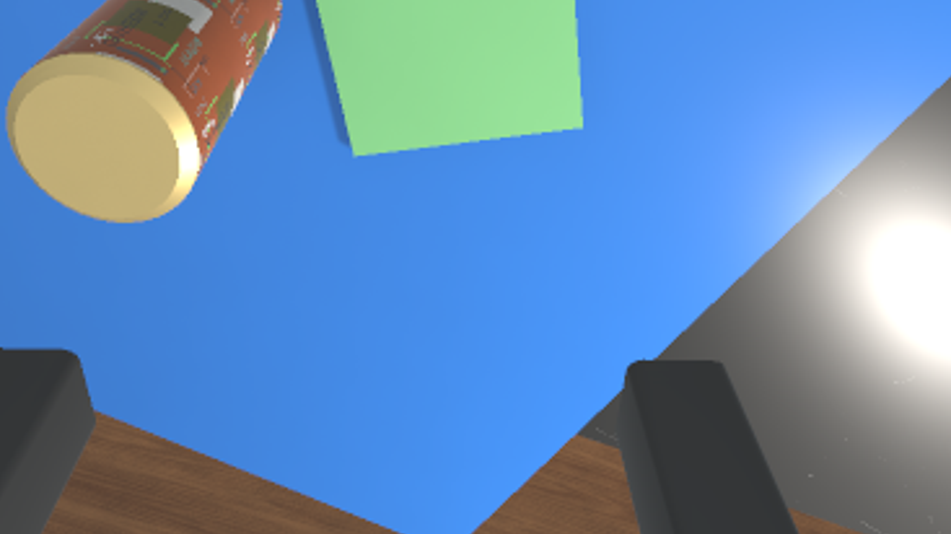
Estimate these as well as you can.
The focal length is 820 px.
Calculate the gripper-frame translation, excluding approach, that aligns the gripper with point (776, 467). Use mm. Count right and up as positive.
[212, -298]
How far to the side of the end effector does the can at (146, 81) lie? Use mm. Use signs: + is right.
-67
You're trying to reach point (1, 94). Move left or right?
left
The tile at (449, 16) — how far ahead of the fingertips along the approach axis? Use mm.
245
